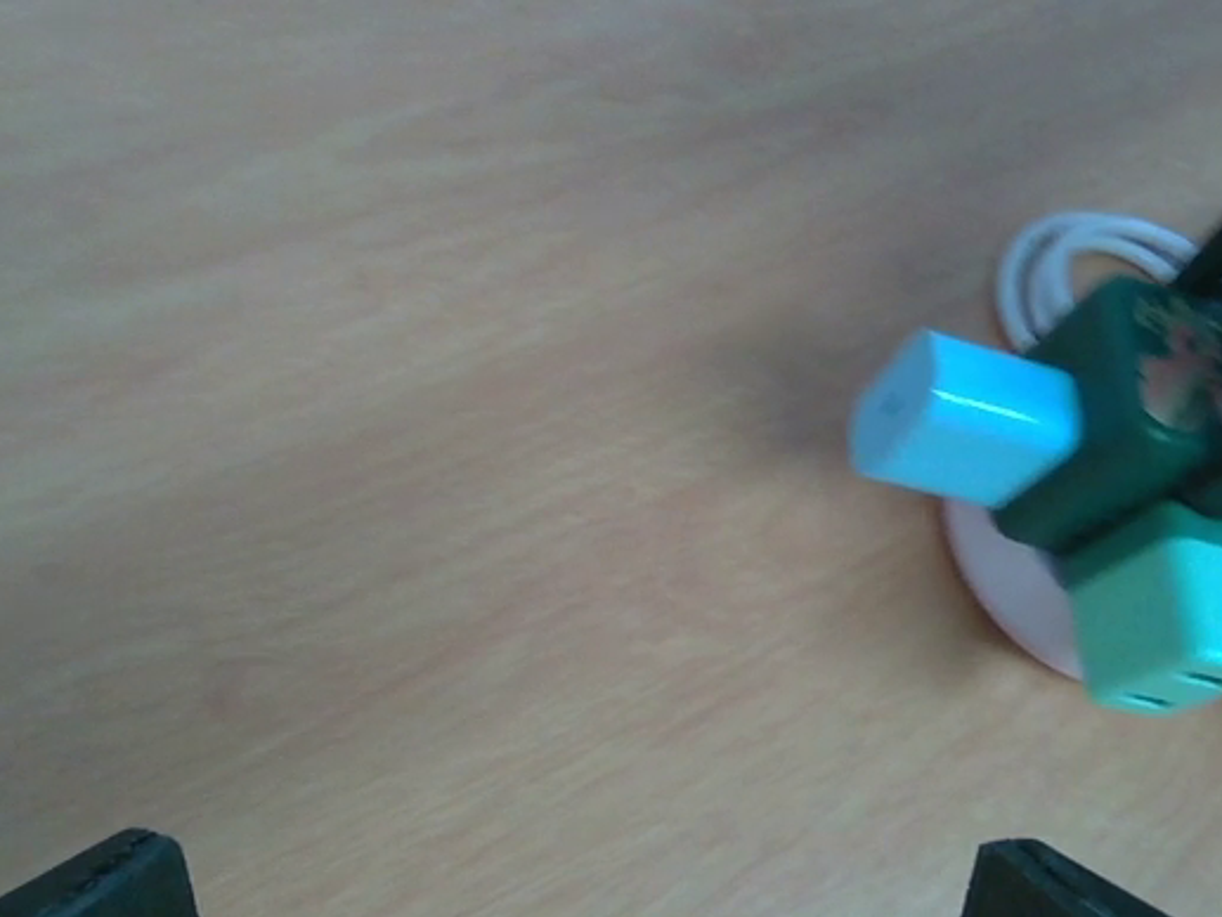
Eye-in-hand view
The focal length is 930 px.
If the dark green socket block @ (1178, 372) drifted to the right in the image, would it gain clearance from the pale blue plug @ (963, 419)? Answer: yes
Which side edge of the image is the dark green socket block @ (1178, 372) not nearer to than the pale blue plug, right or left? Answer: left
